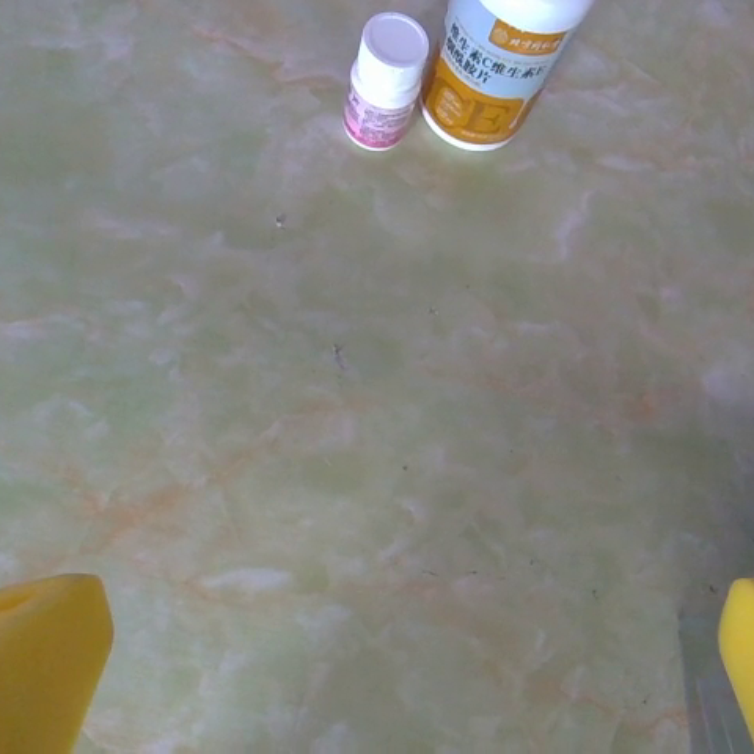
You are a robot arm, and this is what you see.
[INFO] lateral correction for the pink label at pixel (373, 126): left
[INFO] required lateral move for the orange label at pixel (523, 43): right
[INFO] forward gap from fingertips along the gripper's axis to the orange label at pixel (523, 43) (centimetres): 18
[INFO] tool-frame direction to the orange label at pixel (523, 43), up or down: up
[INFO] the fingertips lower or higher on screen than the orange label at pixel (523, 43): lower
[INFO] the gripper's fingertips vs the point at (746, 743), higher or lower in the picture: higher
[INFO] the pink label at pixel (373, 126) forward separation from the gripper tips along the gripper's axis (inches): 8
